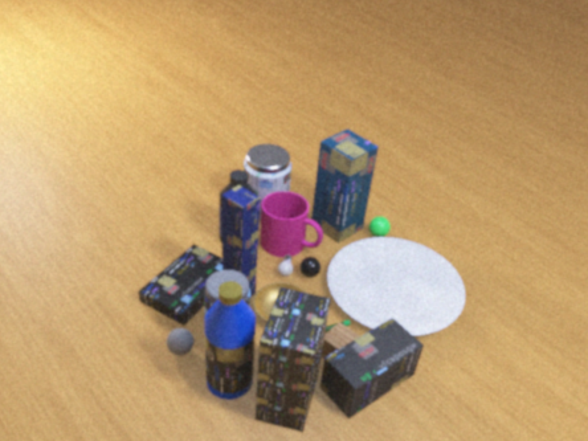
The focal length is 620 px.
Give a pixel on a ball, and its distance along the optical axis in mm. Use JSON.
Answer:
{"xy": [179, 342], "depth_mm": 883}

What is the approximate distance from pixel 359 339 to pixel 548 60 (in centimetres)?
136.4

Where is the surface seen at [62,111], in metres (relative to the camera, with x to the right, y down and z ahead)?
(-0.521, -0.244, 1.415)

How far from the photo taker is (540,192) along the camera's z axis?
1309 millimetres

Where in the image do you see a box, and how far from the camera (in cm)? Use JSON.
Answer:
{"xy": [290, 358], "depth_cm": 73.1}

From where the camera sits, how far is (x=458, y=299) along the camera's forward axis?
1.015 m

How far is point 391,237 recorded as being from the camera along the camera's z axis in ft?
3.691

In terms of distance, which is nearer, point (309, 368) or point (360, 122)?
point (309, 368)

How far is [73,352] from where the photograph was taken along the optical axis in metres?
0.898

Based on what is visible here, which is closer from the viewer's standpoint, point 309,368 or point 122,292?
point 309,368

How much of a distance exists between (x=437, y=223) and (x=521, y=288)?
0.681ft

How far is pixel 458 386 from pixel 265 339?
0.342 metres

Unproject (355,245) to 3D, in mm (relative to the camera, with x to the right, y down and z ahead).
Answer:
(110, 45, 1102)

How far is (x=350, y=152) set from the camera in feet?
3.381

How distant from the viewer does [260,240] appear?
1112 mm

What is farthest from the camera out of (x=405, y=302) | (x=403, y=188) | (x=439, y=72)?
(x=439, y=72)

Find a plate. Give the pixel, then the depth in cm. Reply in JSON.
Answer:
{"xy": [396, 285], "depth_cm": 105.1}

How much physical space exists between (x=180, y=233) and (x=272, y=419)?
42.5cm

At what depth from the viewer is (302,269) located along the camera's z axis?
1.038 metres

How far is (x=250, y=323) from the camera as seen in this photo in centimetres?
78.7
